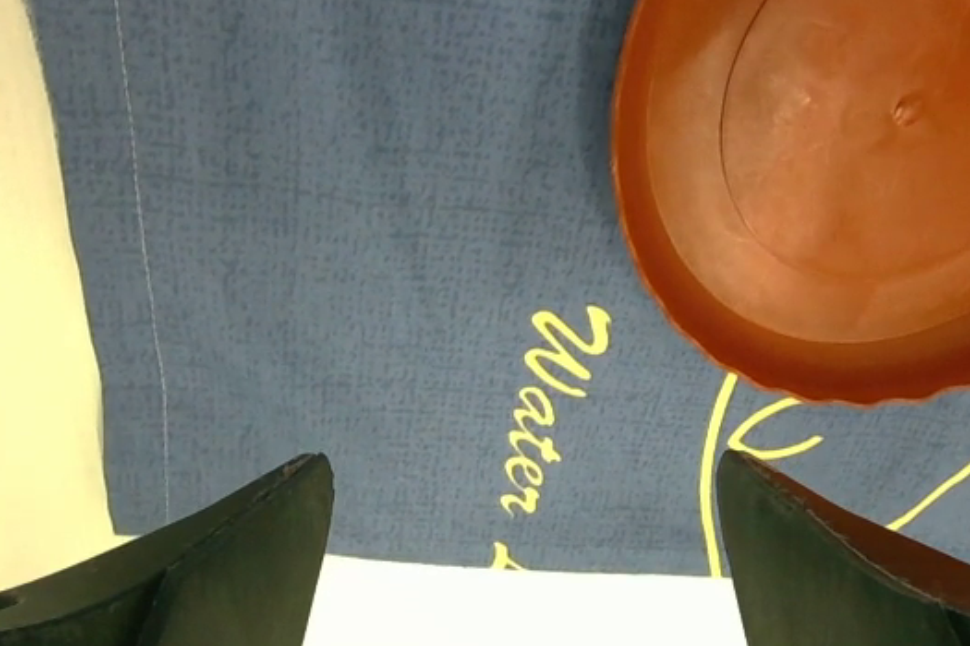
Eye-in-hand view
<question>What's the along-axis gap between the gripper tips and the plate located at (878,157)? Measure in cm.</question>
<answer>Something like 10.1 centimeters.</answer>
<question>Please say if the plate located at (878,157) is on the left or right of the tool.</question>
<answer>right</answer>
